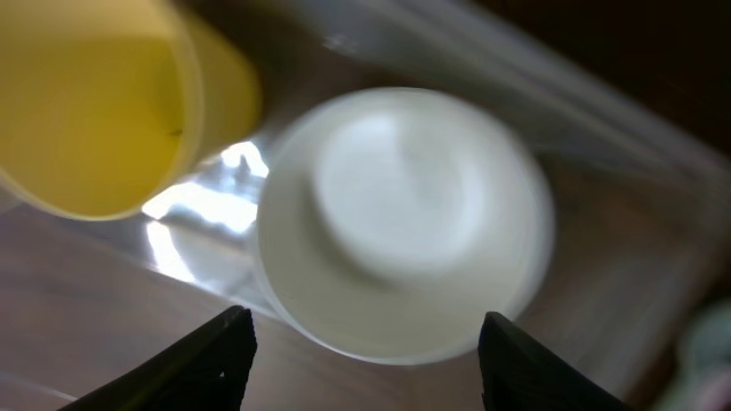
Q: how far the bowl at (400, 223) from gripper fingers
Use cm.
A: 12cm
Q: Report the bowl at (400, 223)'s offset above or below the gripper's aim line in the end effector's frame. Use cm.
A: 3cm down
